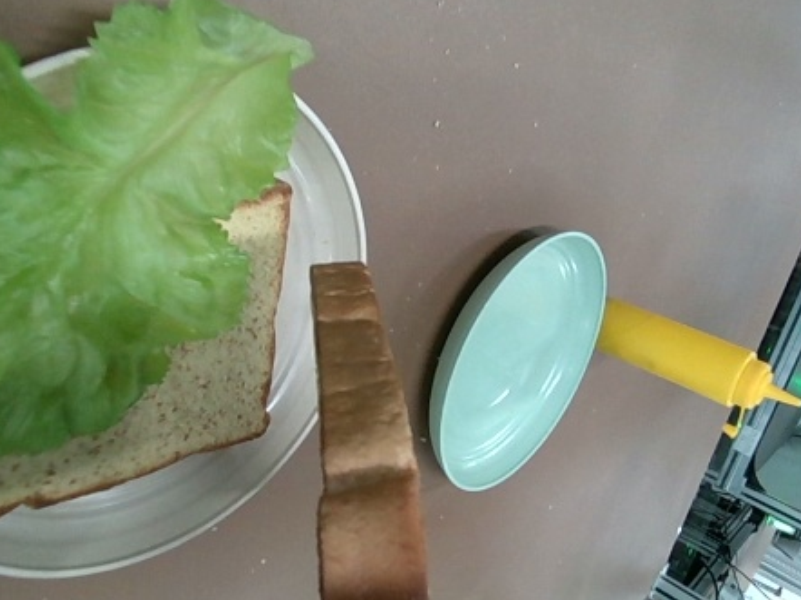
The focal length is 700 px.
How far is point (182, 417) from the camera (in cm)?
28.1
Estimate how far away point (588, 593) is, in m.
1.07
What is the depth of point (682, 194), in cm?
68.3
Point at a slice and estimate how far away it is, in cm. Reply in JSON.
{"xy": [207, 405], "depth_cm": 28.9}
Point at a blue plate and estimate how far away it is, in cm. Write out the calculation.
Location: (521, 341)
Edges: (453, 481), (577, 233)
Apparent span = sqrt((577 - 453)^2 + (481 - 233)^2) = 277 px
Real span ≈ 19.6 cm
Distance = focal length * real span / apparent span = 700 * 19.6 / 277 = 49.5 cm
